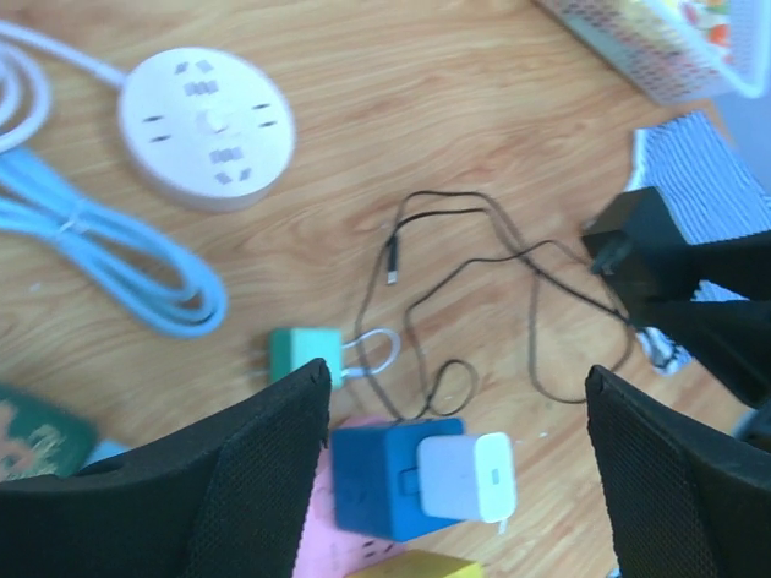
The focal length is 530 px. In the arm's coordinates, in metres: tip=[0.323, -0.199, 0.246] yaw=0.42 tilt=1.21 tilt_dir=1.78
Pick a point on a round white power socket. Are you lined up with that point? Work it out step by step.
Round white power socket: pixel (207, 125)
Going straight down, the gripper lands at: (278, 410)
Gap right in the picture ≈ -0.070 m
Gap up in the picture ≈ 0.167 m
Picture right, in the arm's axes = (cos(yaw), sin(yaw)) = (cos(0.42), sin(0.42)) = (0.913, 0.408)
Picture up, in the arm's axes = (-sin(yaw), cos(yaw)) = (-0.408, 0.913)
Move = gap right · picture right + gap up · picture up = -0.070 · (0.913, 0.408) + 0.167 · (-0.408, 0.913) = (-0.132, 0.124) m
Goal = tip + move = (0.323, -0.199) + (-0.132, 0.124) = (0.191, -0.075) m
Length of the move = √((-0.132)² + 0.124²) = 0.181 m
Lined up (within 0.02 m)? 0.181 ≥ 0.02, so no
